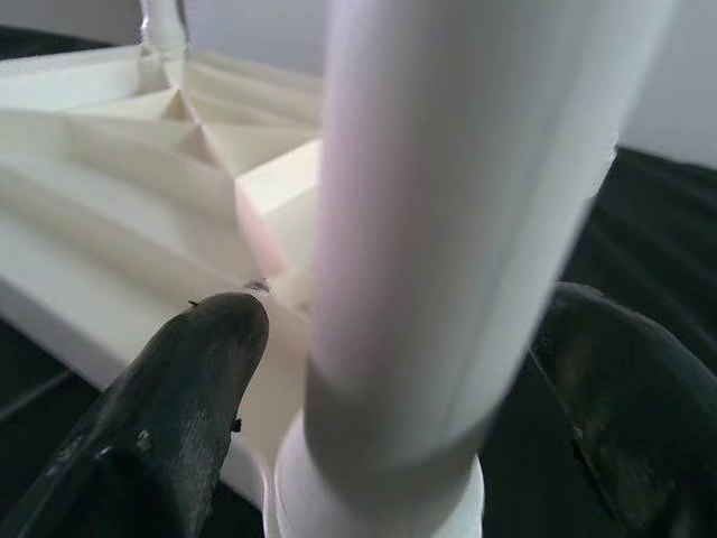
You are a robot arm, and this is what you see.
**Question:** Give me the range from the camera to the leg @ (448, 223).
**Answer:** 5.5 centimeters

**Question:** If I drew a straight line from the leg @ (448, 223) to the spot at (456, 484), how long would it be?
**Answer:** 5.1 centimeters

**Question:** Need depth of the spot at (89, 155) from the camera.
**Answer:** 30.5 centimeters

**Question:** Assess if the spot at (704, 174) is at a larger distance from the camera than the spot at (631, 421). Write 1 for yes and 0 for no.
**Answer:** 1

**Question:** I'd like to know which is nearer the camera: the spot at (559, 299) or the spot at (457, 185).
**Answer:** the spot at (457, 185)

**Question:** How much distance separates the camera from the spot at (456, 484)?
**Answer:** 8.0 centimeters

**Question:** Please report the distance between the lens and the spot at (411, 407).
**Answer:** 6.7 centimeters

